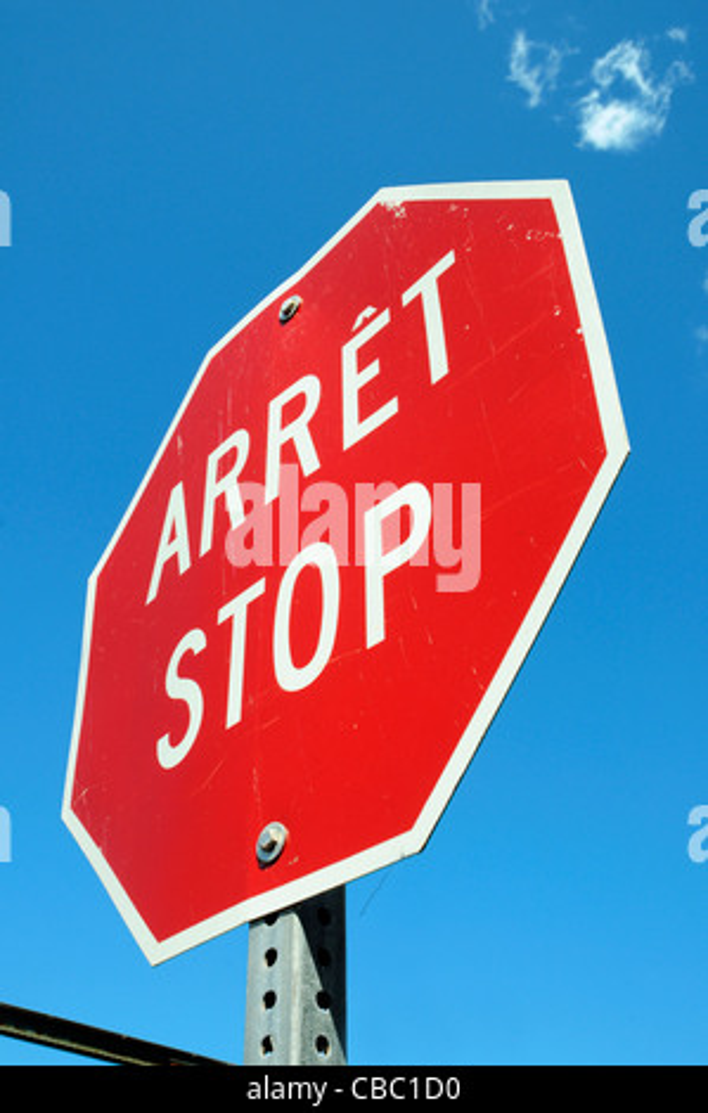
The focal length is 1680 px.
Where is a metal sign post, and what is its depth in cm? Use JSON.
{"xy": [297, 986], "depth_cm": 119.1}
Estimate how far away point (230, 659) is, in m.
1.404
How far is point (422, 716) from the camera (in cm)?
119.7
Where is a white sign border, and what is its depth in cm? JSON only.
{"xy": [517, 650], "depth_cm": 115.5}
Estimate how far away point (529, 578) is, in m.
1.180
